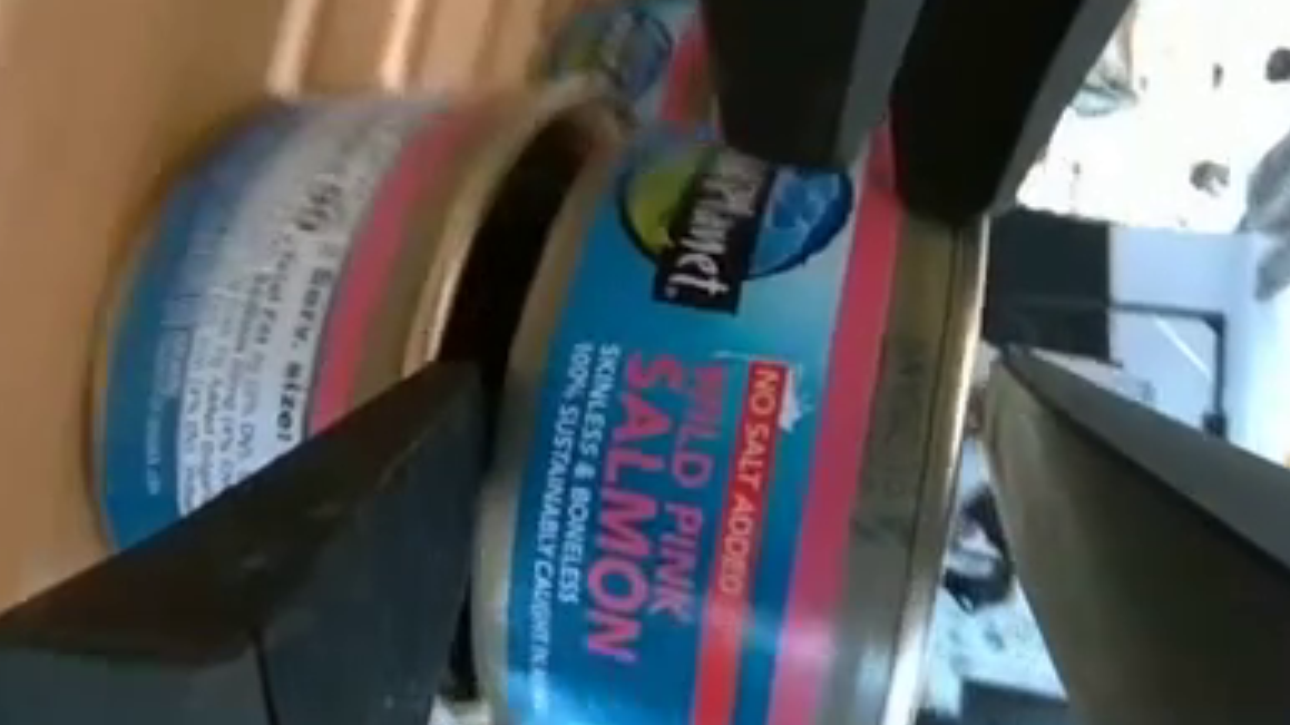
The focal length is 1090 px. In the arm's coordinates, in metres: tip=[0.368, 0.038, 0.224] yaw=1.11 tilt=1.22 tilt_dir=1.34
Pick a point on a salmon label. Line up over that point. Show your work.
Salmon label: at (710, 472)
Spot straight below the gripper: (618, 412)
Gap right in the picture: about 0.004 m
Gap up in the picture: about -0.007 m
Picture right, in the arm's axes = (cos(yaw), sin(yaw)) = (cos(1.11), sin(1.11)) = (0.445, 0.896)
Picture up, in the arm's axes = (-sin(yaw), cos(yaw)) = (-0.896, 0.445)
Move = gap right * picture right + gap up * picture up = 0.004 * (0.445, 0.896) + (-0.007) * (-0.896, 0.445) = (0.008, 0.000) m
Target = tip + move = (0.368, 0.038) + (0.008, 0.000) = (0.376, 0.038) m
Distance to move = sqrt(0.008^2 + 0.000^2) = 0.008 m
Already lined up (within 0.02 m)? 0.008 < 0.02, so yes
